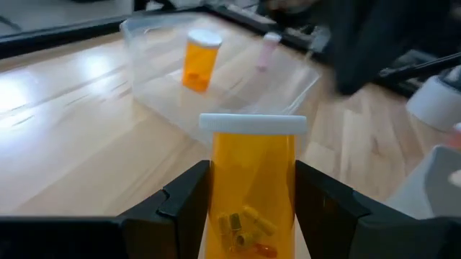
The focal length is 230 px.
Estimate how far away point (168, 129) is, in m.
0.25
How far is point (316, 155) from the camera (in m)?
0.28
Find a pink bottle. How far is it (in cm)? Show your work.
Location: (271, 39)
Opposite edges: (257, 68), (274, 33)
Apparent span = sqrt((274 - 257)^2 + (68 - 33)^2) = 39 px
Real span ≈ 6.8 cm
Depth = focal length * real span / apparent span = 230 * 6.8 / 39 = 40.1 cm
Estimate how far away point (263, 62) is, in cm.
43.7
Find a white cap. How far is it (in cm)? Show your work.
Location: (205, 38)
Opposite edges: (188, 32), (221, 43)
Apparent span = sqrt((221 - 188)^2 + (43 - 32)^2) = 35 px
Real span ≈ 4.3 cm
Depth = focal length * real span / apparent span = 230 * 4.3 / 35 = 28.3 cm
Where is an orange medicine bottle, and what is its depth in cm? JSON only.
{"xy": [250, 232], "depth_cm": 8.6}
